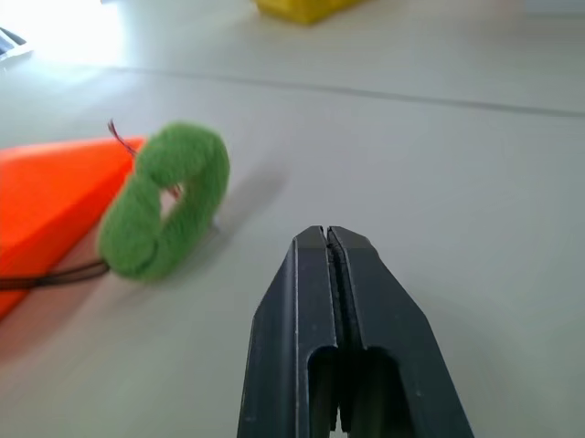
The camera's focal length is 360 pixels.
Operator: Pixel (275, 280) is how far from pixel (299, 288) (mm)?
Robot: 7mm
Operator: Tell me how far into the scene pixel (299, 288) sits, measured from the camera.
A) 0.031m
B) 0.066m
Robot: B
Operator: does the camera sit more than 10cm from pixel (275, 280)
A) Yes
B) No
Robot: B
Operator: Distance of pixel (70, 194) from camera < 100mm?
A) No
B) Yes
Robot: A
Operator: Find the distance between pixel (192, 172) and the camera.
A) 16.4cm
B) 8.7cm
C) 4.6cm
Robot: A
